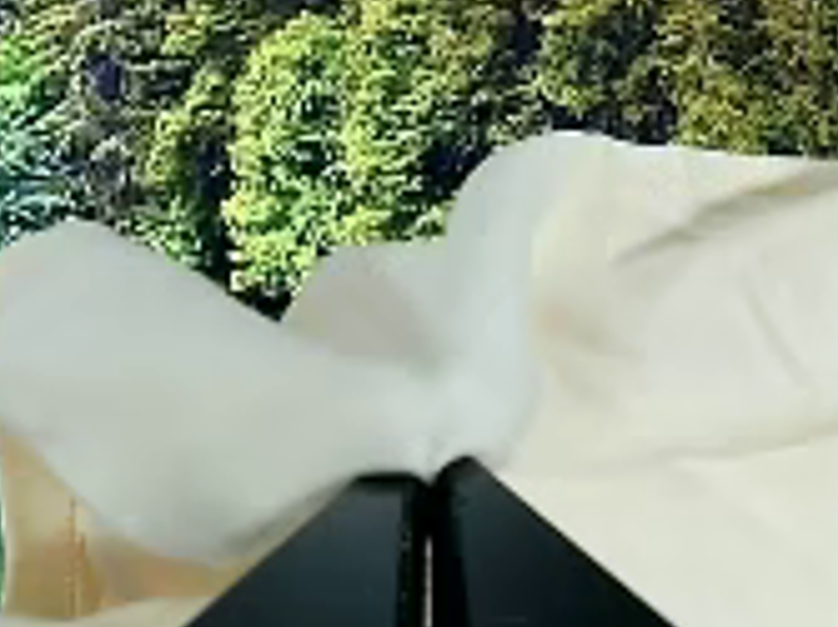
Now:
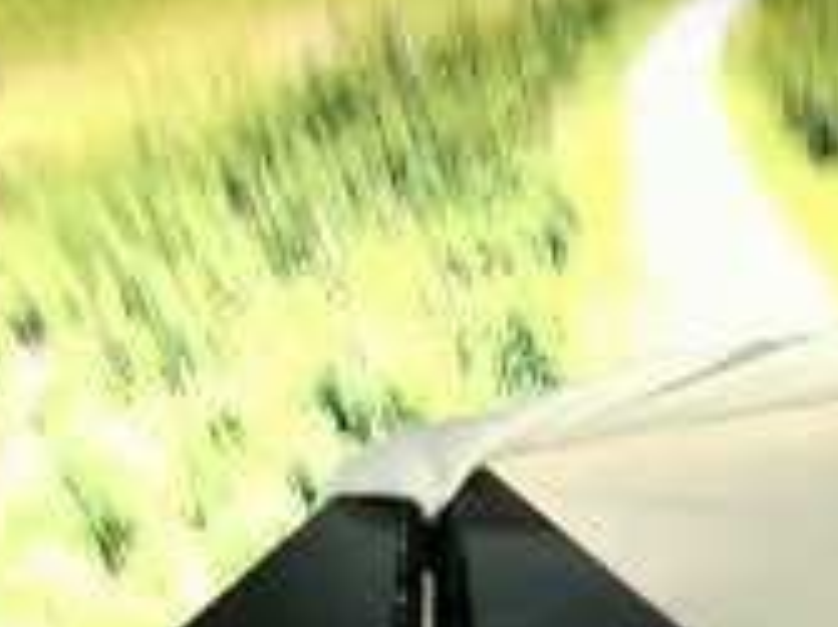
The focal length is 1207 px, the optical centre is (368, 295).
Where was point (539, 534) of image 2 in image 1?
on the gripper
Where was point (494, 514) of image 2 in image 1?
on the gripper
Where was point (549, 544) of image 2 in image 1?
on the gripper
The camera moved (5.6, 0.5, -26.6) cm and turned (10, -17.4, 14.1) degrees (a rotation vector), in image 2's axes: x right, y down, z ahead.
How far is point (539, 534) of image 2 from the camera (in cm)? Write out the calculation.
Match in image 1: it moves with the camera, so can't triangulate
Depth by eye ~ 13.6 cm
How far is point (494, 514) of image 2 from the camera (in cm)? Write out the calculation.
Match in image 1: it moves with the camera, so can't triangulate
Depth by eye ~ 14.8 cm
